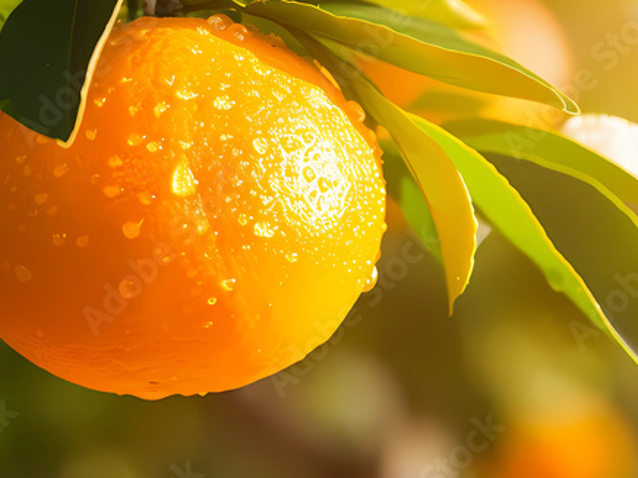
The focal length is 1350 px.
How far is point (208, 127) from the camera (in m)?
0.20
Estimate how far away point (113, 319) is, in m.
0.20
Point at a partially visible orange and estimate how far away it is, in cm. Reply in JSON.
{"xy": [174, 215], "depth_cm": 19.9}
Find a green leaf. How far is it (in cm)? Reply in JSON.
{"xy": [416, 46], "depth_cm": 20.7}
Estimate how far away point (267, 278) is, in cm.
20.5
